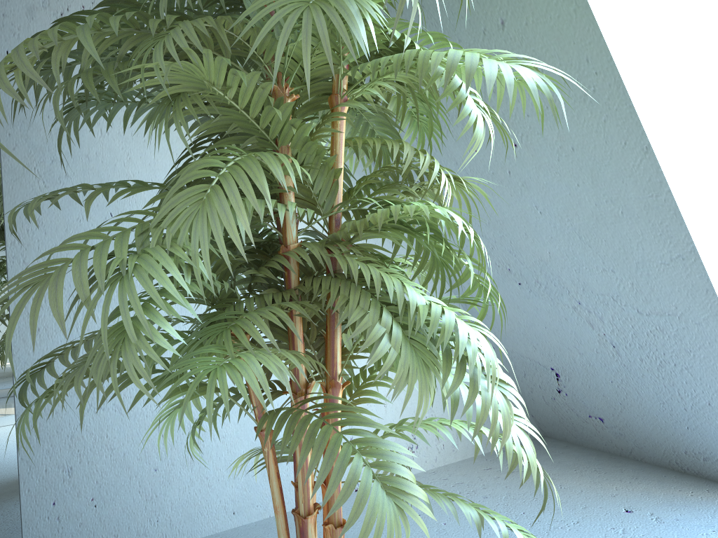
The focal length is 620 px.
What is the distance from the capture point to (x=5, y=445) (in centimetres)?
178

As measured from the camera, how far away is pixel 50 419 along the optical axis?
183 centimetres

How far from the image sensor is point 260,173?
854 mm

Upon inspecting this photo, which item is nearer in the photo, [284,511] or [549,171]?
[284,511]

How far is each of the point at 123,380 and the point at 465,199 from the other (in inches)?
29.2

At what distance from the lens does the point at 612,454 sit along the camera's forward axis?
8.91 feet

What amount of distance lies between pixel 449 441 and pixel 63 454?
60.6 inches

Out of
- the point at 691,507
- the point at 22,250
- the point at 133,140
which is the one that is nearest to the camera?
the point at 22,250

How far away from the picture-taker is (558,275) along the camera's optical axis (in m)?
2.17

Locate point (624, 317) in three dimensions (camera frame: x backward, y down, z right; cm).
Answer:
(-209, 16, 89)

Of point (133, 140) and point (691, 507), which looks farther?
point (691, 507)

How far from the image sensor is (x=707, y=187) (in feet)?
5.74

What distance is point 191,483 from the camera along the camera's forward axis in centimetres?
206

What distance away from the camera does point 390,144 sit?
112 centimetres

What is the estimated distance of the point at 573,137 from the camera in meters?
1.74

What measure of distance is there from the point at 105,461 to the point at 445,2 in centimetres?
169

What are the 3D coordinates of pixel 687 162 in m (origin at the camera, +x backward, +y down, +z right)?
(-1.69, -0.29, 0.89)

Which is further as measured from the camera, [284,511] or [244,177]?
[284,511]

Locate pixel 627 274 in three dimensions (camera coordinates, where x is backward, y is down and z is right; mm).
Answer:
(-1950, 16, 843)

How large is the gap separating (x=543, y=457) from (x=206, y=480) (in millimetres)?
1462

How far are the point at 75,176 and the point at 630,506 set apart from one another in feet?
6.98

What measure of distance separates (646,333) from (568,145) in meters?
0.73

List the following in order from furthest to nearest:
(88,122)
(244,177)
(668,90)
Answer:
(668,90) > (88,122) > (244,177)
